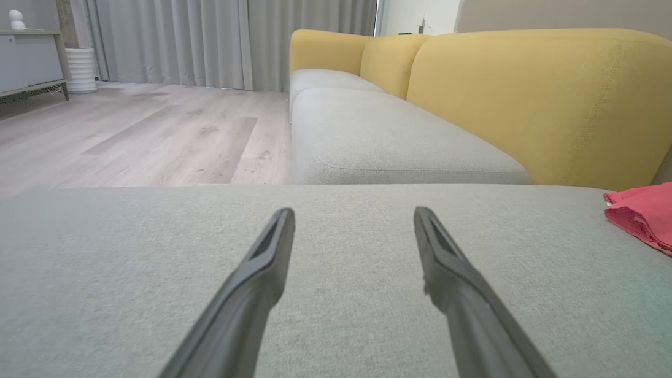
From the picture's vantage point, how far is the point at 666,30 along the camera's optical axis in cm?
68.2

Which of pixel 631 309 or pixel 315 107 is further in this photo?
pixel 315 107

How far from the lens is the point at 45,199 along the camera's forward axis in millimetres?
360

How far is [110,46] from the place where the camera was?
3.185m

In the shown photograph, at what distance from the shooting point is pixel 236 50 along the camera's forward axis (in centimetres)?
332.5

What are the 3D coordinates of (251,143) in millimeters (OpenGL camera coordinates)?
(-481, 258, -1742)

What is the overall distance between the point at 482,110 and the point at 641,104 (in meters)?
0.419

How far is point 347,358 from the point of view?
0.184m

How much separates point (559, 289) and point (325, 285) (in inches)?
8.00

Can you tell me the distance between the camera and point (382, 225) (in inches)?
12.68

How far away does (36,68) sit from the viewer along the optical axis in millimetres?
2022

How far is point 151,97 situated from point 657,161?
10.728ft

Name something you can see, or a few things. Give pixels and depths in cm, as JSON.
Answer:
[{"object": "yellow backrest", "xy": [542, 99], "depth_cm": 72.6}]

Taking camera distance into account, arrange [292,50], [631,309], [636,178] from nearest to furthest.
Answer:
1. [631,309]
2. [636,178]
3. [292,50]

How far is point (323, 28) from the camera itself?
11.031 ft

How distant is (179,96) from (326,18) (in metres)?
1.764

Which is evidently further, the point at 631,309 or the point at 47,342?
the point at 631,309

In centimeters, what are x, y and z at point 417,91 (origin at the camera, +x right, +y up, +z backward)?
(41.4, 49.8, -151.4)
